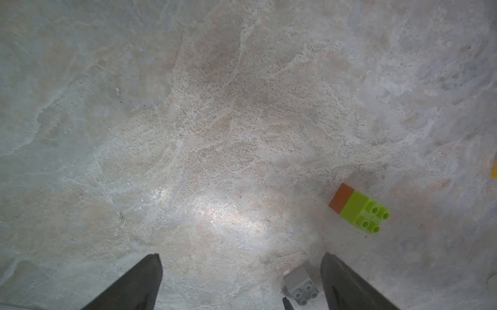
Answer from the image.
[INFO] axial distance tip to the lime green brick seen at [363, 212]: 0.07 m
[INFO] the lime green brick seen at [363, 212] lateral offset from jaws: Right by 0.13 m
